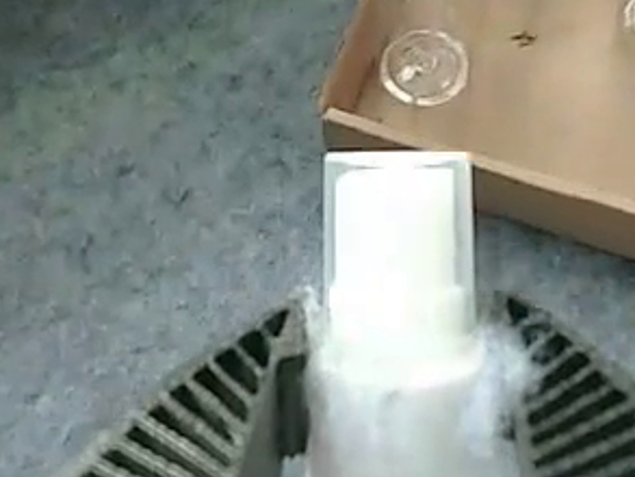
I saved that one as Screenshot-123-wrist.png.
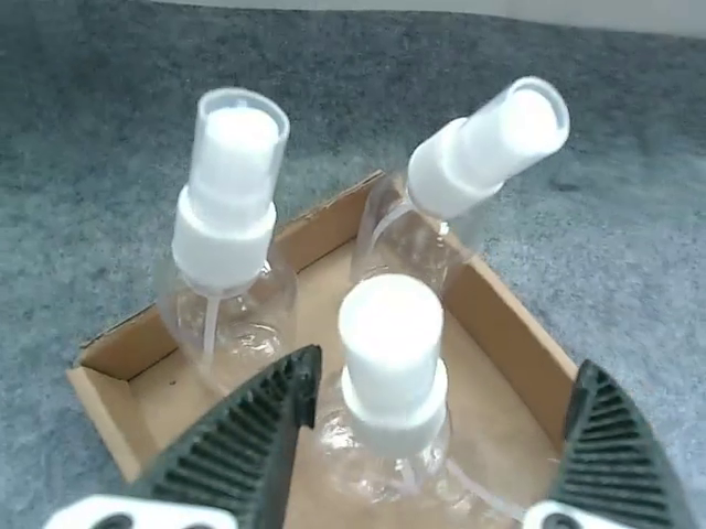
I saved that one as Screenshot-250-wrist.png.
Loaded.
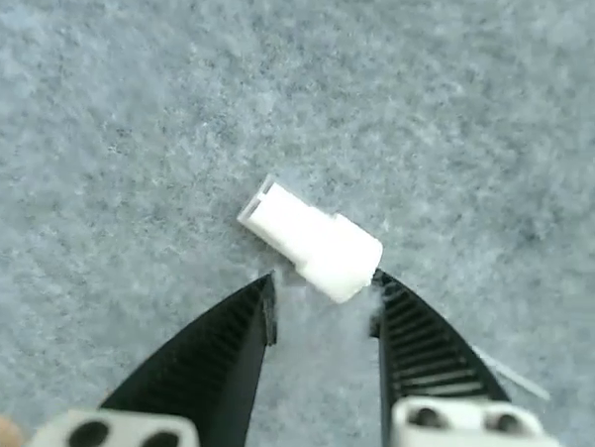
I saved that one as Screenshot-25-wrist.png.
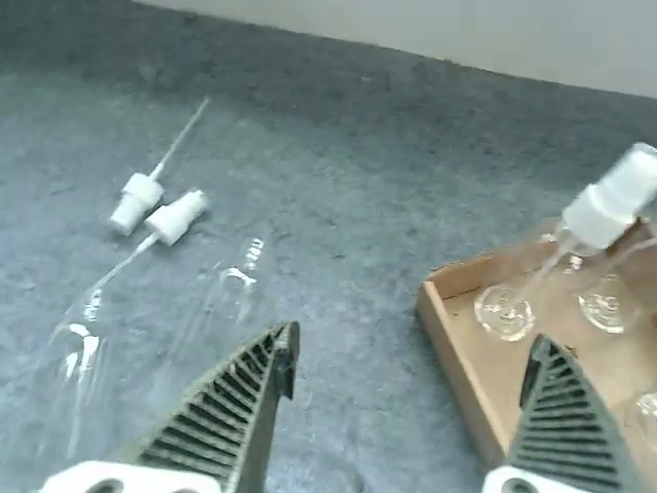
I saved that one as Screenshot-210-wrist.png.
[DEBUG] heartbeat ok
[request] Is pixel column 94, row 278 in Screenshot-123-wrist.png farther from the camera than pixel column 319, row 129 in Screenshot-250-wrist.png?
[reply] yes
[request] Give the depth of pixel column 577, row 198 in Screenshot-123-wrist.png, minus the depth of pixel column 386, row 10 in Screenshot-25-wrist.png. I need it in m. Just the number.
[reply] 0.213
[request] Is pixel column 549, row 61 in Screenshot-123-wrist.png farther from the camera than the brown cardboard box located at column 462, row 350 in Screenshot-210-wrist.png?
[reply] yes
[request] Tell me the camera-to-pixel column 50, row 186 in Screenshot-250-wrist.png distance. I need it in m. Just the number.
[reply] 0.246
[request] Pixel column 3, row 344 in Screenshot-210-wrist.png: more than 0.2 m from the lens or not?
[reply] yes
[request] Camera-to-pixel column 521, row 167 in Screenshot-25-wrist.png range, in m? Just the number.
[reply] 0.139
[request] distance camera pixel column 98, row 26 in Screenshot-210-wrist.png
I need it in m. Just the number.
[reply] 0.427
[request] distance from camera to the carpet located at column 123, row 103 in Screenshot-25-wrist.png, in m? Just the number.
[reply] 0.131
